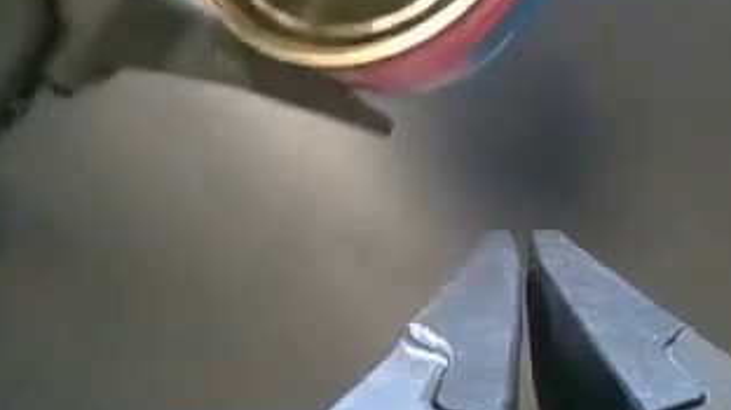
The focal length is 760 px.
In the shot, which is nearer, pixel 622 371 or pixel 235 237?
pixel 622 371

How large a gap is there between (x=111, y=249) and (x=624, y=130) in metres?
0.238

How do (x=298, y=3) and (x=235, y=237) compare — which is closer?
(x=298, y=3)

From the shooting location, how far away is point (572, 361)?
77 millimetres

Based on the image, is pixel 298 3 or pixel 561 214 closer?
pixel 298 3

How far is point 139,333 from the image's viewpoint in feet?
1.157

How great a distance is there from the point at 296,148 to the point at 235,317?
3.05 inches

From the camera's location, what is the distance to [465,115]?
322mm

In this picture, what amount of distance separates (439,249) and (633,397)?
0.249m

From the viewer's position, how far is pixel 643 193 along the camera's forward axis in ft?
0.931

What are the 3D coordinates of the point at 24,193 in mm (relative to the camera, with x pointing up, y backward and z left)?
(7, -403, 168)

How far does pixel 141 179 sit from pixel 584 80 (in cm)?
21.2

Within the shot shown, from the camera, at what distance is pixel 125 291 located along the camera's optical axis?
14.26 inches

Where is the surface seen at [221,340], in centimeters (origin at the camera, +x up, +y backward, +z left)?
(-5.6, -33.6, 5.9)

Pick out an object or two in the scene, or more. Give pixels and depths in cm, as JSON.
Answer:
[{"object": "red-and-blue side label", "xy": [462, 45], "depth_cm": 17.6}]

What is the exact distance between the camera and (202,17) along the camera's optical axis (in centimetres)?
17.6

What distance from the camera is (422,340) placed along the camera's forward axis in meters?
0.073

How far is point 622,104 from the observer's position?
0.973 feet
